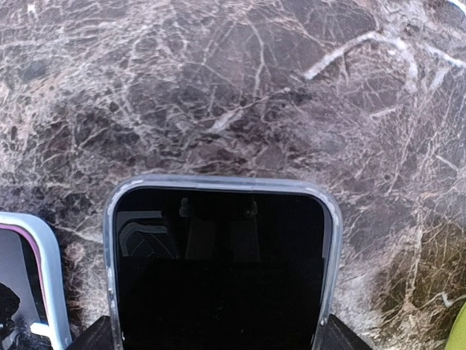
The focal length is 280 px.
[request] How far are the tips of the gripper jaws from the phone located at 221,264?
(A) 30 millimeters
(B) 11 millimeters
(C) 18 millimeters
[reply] A
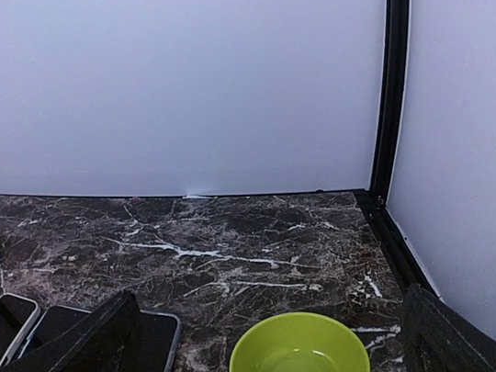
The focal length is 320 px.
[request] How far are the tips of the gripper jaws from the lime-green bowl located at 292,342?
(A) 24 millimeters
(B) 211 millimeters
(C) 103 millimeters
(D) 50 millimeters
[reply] B
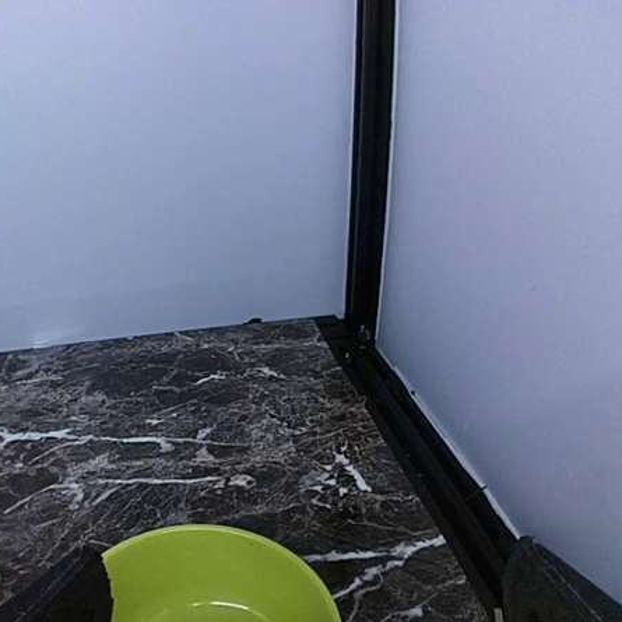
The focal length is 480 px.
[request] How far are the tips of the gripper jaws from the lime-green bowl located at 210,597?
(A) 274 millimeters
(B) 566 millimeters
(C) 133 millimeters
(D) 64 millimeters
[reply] C
